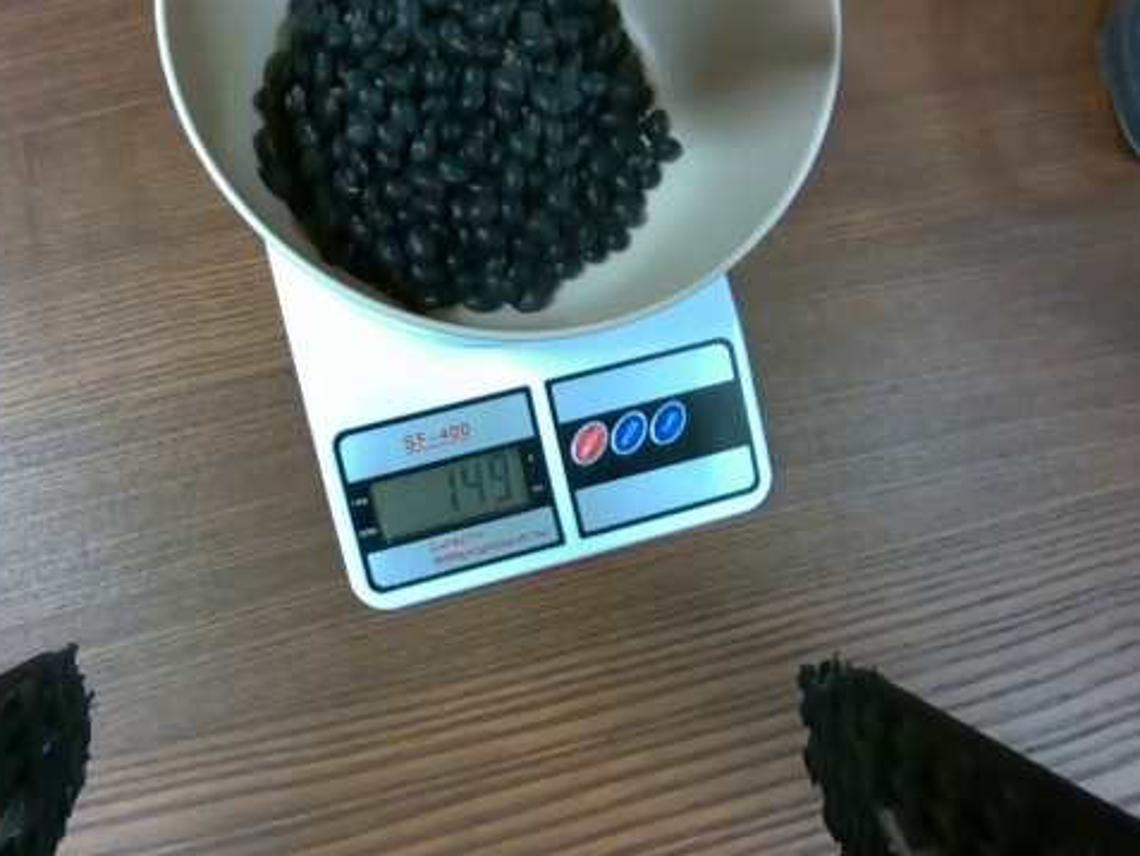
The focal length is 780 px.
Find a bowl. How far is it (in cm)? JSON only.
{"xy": [742, 51], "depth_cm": 22.6}
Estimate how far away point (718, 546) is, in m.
0.287
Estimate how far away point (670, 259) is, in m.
0.219
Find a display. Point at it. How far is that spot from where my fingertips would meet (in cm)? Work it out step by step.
Where the fingertips would meet: at (459, 702), depth ≈ 9.5 cm
Display: at (467, 488), depth ≈ 26.1 cm
Ahead = object depth - fingertip depth = 26.1 - 9.5 = 16.6 cm
Right of the fingertips ≈ 0.1 cm
Down from the fingertips ≈ -1.3 cm
Distance = √(ahead² + right² + down²) = √(16.6² + 0.1² + (-1.3)²) = 16.7 cm
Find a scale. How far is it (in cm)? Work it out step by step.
Position in the image: (524, 453)
Edges: (314, 435), (739, 332)
Span in the image = √((739 - 314)² + (435 - 332)²) = 437 px
Physical span ≈ 15.0 cm
Depth = focal length × physical span / span in the image = 780 × 15.0 / 437 = 26.8 cm
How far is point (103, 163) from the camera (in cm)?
27.7
